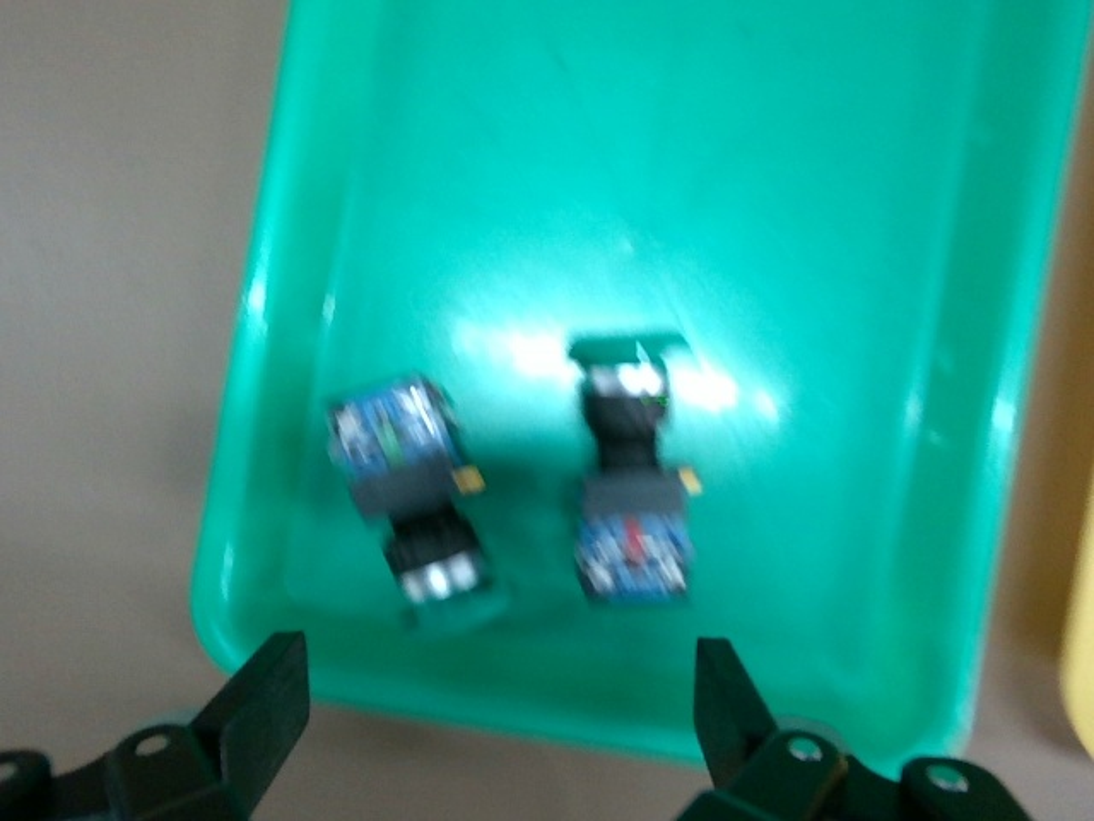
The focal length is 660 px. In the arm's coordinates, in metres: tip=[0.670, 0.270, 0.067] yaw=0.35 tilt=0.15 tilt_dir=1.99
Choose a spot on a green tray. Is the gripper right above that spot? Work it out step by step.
Green tray: at (804, 187)
Spot straight below the gripper: (521, 587)
Error right in the picture: about 0.101 m
Error up in the picture: about 0.141 m
Picture right, in the arm's axes = (cos(yaw), sin(yaw)) = (cos(0.35), sin(0.35)) = (0.939, 0.343)
Picture up, in the arm's axes = (-sin(yaw), cos(yaw)) = (-0.343, 0.939)
Move = error right * picture right + error up * picture up = 0.101 * (0.939, 0.343) + 0.141 * (-0.343, 0.939) = (0.046, 0.167) m
New position = tip + move = (0.670, 0.270) + (0.046, 0.167) = (0.716, 0.437) m
Distance to move = sqrt(0.046^2 + 0.167^2) = 0.173 m
Lined up (within 0.02 m)? 0.173 >= 0.02, so no
